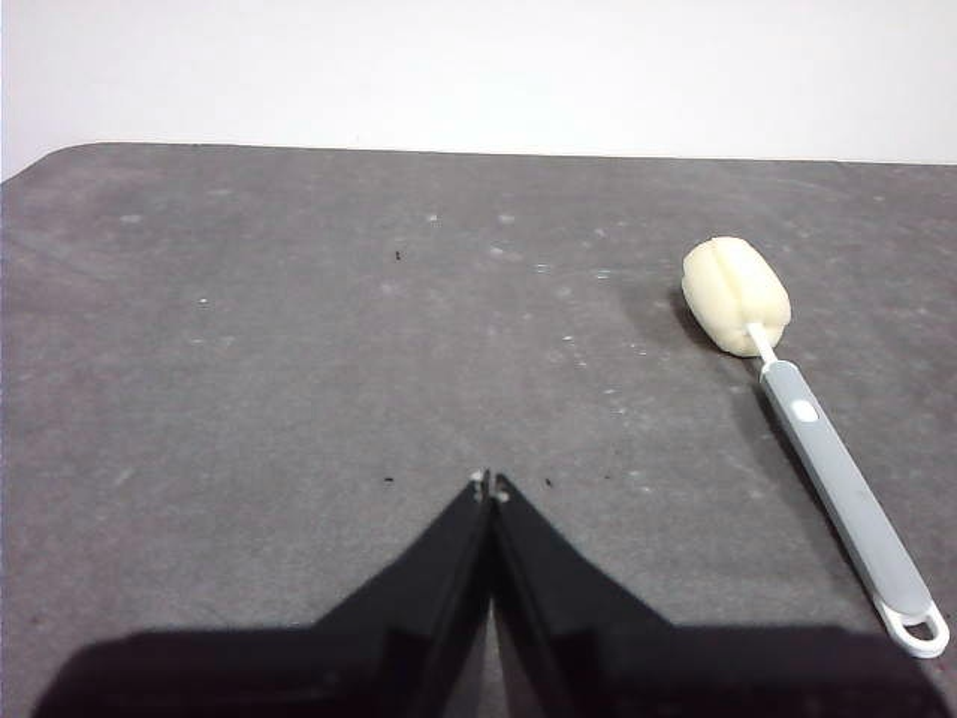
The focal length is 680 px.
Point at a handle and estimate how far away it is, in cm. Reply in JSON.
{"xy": [902, 599], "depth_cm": 25.3}
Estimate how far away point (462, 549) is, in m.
0.10
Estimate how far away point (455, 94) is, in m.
0.69
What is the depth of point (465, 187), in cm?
63.9
